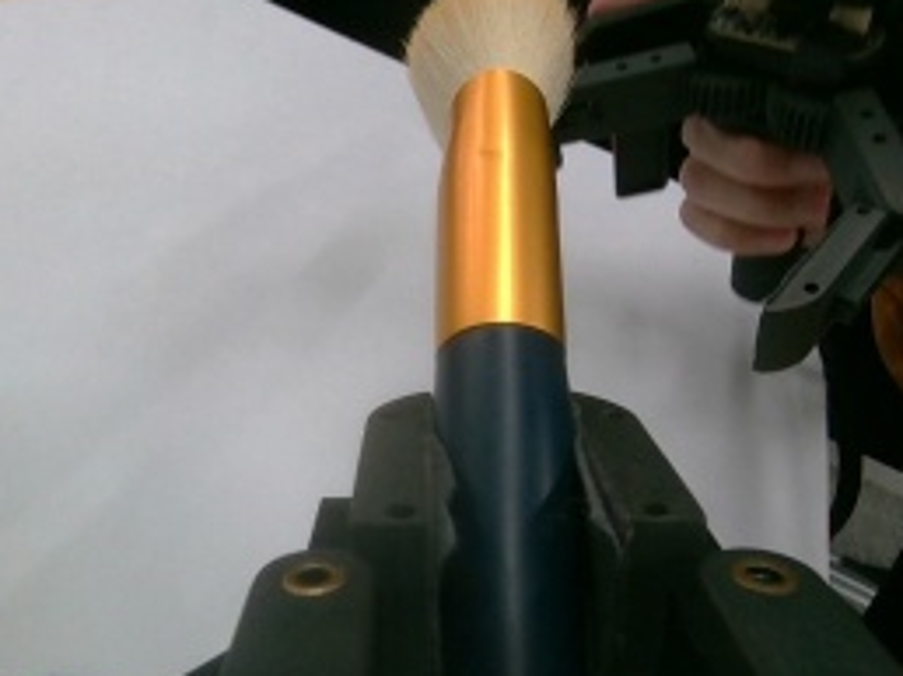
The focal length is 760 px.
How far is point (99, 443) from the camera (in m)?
0.215
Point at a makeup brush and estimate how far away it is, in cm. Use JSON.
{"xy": [491, 33], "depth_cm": 10.5}
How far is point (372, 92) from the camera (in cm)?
49.1
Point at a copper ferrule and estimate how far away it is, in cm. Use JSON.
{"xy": [498, 183], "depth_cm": 9.4}
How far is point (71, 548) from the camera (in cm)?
18.8
